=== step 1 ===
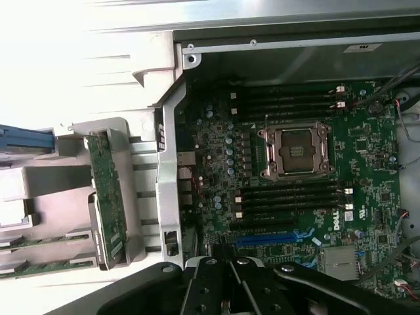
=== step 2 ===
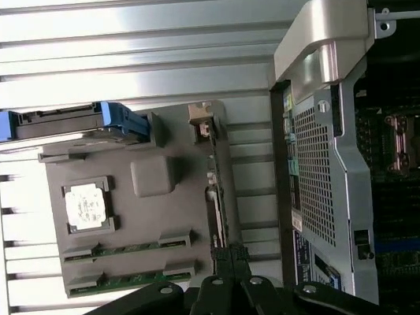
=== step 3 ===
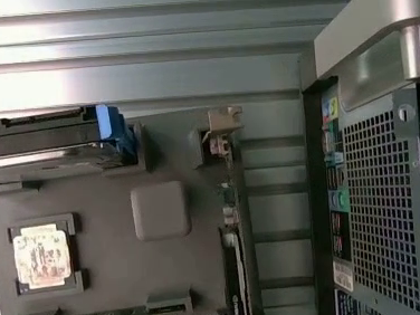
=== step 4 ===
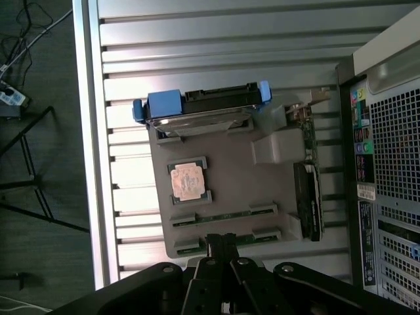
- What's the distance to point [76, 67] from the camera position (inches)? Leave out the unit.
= 46.4
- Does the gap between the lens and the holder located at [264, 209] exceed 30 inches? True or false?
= false
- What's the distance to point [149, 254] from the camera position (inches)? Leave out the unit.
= 14.6
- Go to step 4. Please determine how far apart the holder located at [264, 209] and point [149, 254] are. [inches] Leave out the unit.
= 6.9
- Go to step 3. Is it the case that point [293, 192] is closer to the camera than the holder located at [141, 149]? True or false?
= false
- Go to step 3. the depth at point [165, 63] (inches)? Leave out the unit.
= 14.9
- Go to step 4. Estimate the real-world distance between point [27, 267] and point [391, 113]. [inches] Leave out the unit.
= 58.4
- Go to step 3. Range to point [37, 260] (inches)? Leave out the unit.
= 13.2
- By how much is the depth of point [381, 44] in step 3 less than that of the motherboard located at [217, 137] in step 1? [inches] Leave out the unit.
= 4.1
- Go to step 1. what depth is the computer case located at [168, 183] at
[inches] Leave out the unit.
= 8.0
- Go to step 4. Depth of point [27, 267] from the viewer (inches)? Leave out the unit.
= 46.7
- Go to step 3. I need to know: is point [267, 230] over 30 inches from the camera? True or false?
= false
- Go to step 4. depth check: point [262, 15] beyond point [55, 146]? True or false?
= false
